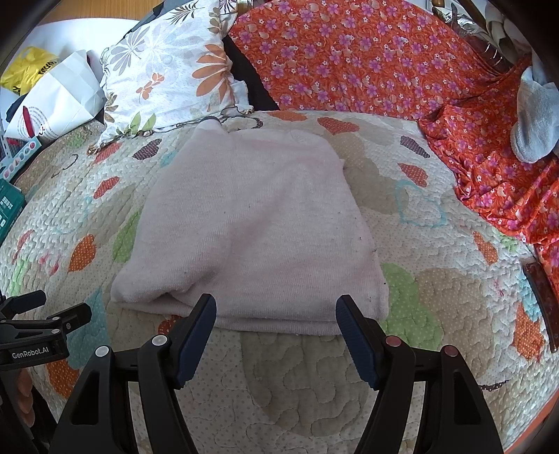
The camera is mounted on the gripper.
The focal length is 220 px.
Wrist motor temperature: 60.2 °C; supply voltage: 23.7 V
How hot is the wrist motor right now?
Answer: The wrist motor is at 60.2 °C.
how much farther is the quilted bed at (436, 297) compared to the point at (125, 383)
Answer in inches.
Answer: 4.3
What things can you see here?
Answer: Folded cloth, patterned quilt, floral pillow, red patterned fabric, black gripper fingers
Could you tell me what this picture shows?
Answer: A pinkish-beige piece of clothing or cloth lies loosely folded on a patterned quilt, with black gripper fingers reaching in from the bottom and a floral pillow behind it.
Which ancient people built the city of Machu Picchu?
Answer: The Inca
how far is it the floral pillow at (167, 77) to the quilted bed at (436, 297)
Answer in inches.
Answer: 24.9
